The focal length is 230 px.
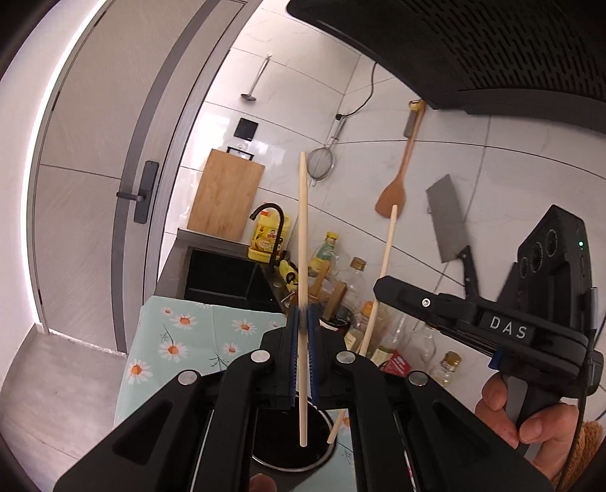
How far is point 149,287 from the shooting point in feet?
3.215

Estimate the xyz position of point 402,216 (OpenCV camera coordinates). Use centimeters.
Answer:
(24.6, -9.5, 55.5)

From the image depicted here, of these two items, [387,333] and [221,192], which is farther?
[221,192]

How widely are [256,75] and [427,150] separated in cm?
80.1

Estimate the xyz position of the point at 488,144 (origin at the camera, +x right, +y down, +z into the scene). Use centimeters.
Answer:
(39.2, -23.3, 34.2)

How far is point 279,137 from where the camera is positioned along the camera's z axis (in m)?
0.948

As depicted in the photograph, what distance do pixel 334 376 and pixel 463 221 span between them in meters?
0.459

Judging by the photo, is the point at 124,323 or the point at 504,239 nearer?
the point at 504,239

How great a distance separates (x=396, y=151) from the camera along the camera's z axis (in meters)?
0.604

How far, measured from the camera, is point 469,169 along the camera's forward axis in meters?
0.389

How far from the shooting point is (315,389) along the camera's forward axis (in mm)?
69

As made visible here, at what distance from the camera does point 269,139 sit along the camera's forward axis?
3.073 feet

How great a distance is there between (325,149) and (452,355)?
2.870ft

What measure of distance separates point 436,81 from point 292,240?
0.879 m

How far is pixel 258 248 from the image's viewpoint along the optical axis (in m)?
1.034

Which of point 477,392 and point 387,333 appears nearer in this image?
point 477,392

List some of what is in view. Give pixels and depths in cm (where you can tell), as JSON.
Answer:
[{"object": "black sink", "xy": [224, 280], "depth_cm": 100.0}, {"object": "daisy-print cloth", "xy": [181, 341], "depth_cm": 41.5}, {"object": "dark round utensil holder", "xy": [291, 451]}, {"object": "cleaver", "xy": [448, 224], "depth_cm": 41.9}, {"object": "wooden spatula", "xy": [395, 186], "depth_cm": 57.7}, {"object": "pale wooden chopstick", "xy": [303, 235], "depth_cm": 12.8}]

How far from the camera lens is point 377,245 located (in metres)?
0.619
